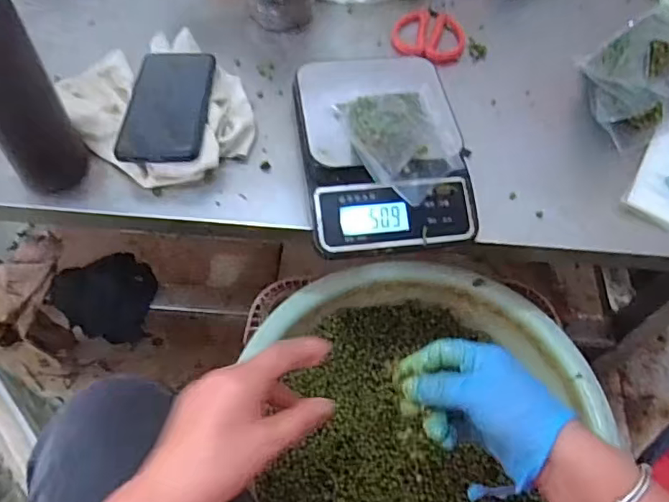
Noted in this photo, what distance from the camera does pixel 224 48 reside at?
0.651 metres

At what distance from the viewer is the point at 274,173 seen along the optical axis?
0.554 meters

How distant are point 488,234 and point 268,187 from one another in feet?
0.720

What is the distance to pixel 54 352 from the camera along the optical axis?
0.858 m

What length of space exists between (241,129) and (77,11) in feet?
0.959

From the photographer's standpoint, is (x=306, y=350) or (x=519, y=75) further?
(x=519, y=75)

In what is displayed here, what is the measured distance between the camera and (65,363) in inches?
34.08

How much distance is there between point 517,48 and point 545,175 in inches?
7.97

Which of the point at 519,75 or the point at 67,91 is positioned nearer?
the point at 67,91

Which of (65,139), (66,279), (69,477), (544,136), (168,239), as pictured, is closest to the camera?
(69,477)

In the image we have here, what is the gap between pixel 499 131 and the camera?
59.4 cm

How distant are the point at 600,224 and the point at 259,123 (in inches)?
14.20

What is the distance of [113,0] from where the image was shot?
68.9 centimetres

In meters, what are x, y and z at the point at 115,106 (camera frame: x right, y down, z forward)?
(-0.221, -0.146, 0.557)

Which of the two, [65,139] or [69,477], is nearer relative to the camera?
[69,477]

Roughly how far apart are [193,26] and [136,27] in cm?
6.8

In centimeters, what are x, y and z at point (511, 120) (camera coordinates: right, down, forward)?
(19.7, -14.5, 60.2)

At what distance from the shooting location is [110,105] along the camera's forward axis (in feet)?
1.822

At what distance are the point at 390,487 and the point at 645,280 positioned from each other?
40.1 centimetres

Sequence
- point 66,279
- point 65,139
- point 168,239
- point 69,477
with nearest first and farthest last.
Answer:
point 69,477
point 65,139
point 66,279
point 168,239

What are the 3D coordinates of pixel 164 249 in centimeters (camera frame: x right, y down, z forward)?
(-31.0, -0.3, 100.5)

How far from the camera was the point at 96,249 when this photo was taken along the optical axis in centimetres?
99.1

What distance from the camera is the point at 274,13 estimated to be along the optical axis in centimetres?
65.1
